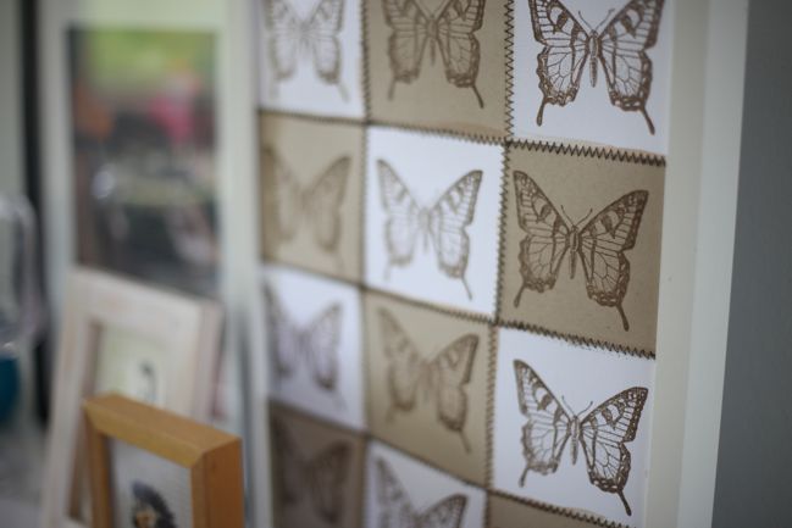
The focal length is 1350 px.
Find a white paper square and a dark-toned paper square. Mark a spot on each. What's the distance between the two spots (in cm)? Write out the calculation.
White paper square: at (426, 189), depth: about 77.4 cm
Dark-toned paper square: at (583, 246), depth: about 71.0 cm
Offset in the image plane: about 8.8 cm
Depth offset = 77.4 - 71.0 = 6.4 cm
Total distance = sqrt(offset in the image plane^2 + depth offset^2) = sqrt(8.8^2 + 6.4^2) = 10.9 cm
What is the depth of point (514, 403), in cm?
75.9
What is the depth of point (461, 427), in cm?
78.7
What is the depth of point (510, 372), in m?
0.755
